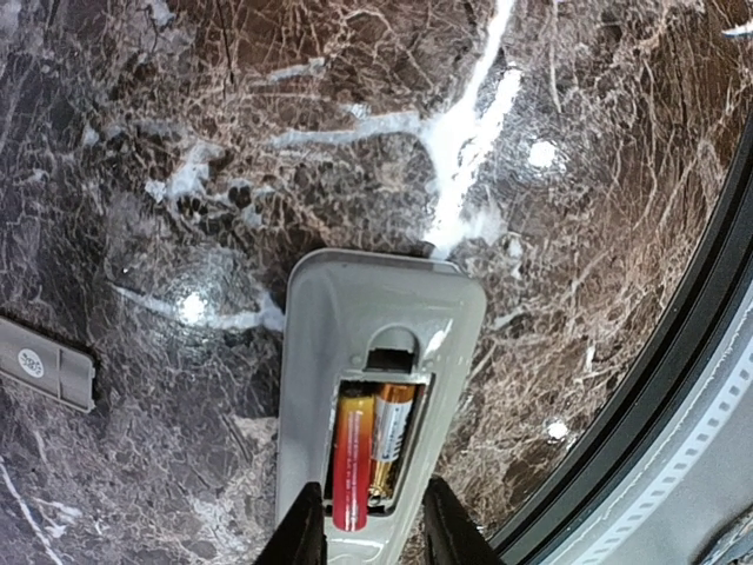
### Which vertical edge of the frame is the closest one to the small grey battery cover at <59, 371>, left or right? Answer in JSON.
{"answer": "left"}

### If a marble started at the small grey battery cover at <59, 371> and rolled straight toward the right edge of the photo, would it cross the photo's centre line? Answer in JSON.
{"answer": "yes"}

